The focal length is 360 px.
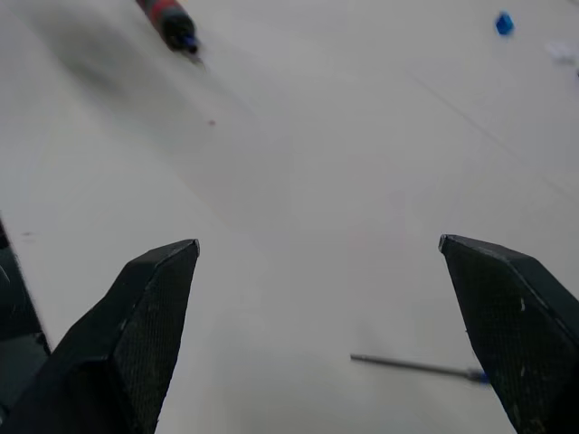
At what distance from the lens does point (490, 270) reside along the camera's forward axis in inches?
3.06

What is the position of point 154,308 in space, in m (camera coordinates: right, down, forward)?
(-0.025, 0.018, 0.070)

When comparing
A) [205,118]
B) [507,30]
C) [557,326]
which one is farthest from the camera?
[507,30]

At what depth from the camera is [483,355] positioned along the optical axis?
79 mm

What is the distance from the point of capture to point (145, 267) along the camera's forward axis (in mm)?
75

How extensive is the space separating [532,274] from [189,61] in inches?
13.49

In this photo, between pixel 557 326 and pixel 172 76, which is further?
pixel 172 76

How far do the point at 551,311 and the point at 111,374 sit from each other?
2.96 inches

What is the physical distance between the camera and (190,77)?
326 mm

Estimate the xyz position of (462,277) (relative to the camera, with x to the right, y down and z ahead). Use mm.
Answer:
(47, 15, 90)

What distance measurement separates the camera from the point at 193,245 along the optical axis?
98 millimetres

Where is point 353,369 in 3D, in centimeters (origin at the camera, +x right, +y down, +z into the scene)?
(3.8, 8.0, 18.8)

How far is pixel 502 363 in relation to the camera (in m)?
0.073

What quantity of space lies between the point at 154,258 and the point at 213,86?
281 millimetres

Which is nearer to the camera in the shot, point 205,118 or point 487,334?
point 487,334

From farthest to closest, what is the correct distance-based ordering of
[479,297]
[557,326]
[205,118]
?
1. [205,118]
2. [479,297]
3. [557,326]

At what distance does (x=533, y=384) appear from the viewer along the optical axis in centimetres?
6.5

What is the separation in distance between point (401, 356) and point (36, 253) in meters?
0.232

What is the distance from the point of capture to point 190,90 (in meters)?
0.318

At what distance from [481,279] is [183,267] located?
0.072 metres

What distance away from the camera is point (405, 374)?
0.606 feet

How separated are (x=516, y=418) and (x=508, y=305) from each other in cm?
2.2
